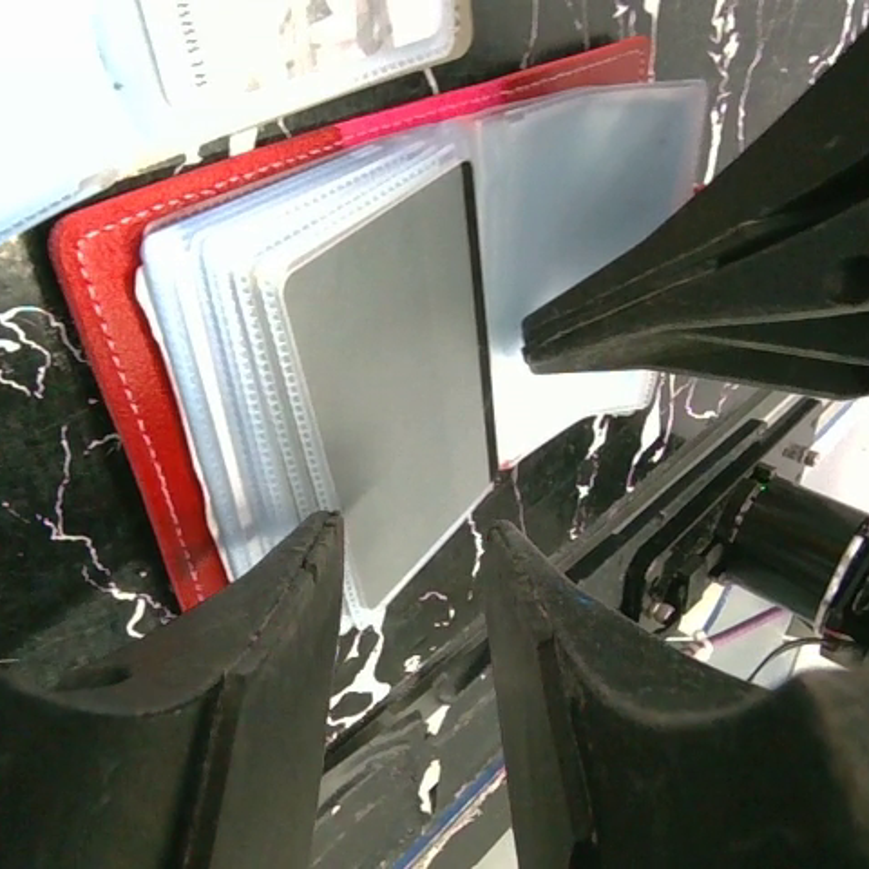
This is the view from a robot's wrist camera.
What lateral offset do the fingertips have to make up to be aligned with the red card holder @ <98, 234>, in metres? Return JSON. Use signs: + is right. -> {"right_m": -0.045}
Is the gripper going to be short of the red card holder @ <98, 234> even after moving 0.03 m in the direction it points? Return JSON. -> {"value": false}
